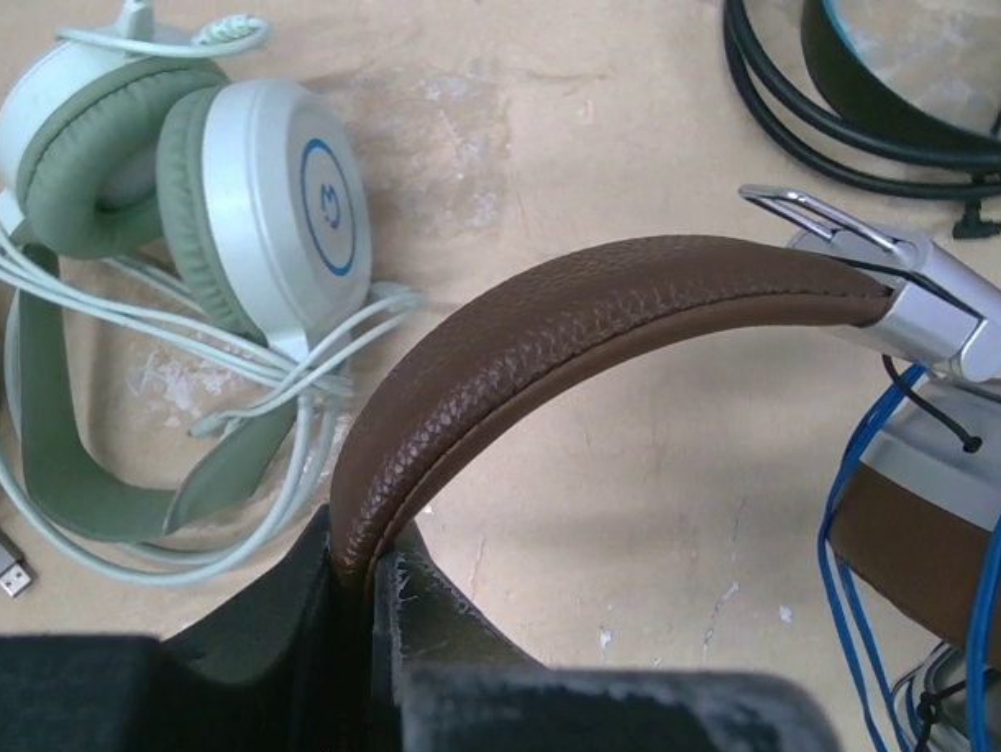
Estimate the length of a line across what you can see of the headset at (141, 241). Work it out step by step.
Real size ≈ 19.3 cm
Endpoints: (52, 50), (276, 530)
Size in the image = √((276 - 52)² + (530 - 50)²) = 530 px
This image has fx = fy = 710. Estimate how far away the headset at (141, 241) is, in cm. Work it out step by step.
Distance from the camera = focal length · real size / size in the image = 710 · 19.3 / 530 = 25.9 cm
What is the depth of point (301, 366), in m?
0.241
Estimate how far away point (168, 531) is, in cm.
28.4
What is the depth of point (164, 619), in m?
0.336
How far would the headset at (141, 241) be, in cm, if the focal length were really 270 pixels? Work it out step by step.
Distance from the camera = focal length · real size / size in the image = 270 · 19.3 / 530 = 9.8 cm
